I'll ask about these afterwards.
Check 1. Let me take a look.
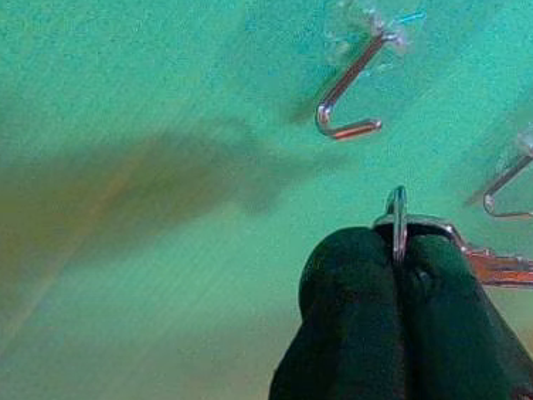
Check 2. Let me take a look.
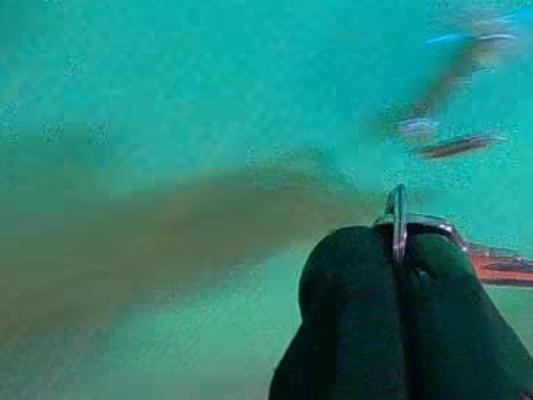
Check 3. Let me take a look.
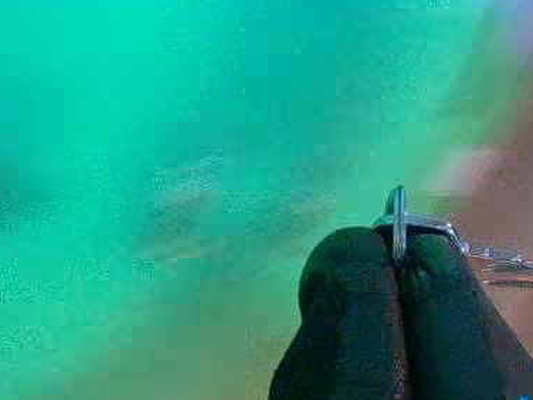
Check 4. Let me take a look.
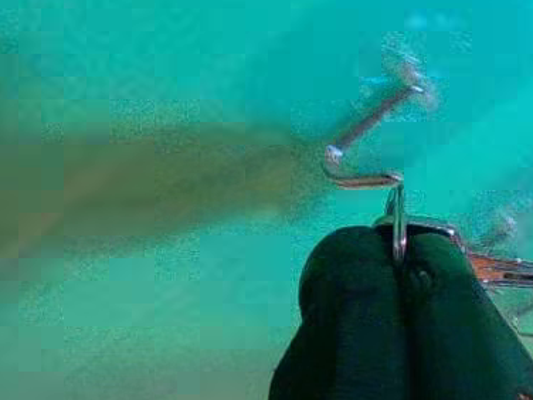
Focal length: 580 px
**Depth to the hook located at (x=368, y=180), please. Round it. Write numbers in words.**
twelve centimetres

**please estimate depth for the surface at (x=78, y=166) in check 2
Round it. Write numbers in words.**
ten centimetres

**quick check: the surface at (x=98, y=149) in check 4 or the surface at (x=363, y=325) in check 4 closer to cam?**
the surface at (x=363, y=325) in check 4

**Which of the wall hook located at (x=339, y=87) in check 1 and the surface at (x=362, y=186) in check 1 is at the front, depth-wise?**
the wall hook located at (x=339, y=87) in check 1

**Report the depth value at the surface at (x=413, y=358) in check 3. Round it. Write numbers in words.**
seven centimetres

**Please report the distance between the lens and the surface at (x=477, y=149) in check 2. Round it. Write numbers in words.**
twelve centimetres

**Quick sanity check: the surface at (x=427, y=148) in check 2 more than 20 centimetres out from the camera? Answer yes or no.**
no

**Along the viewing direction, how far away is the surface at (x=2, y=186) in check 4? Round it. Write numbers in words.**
ten centimetres

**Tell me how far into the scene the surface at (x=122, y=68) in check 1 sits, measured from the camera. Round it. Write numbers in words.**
eleven centimetres

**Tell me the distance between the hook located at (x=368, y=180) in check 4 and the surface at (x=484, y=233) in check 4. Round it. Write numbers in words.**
seven centimetres

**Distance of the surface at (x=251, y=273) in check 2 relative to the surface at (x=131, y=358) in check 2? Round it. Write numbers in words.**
four centimetres

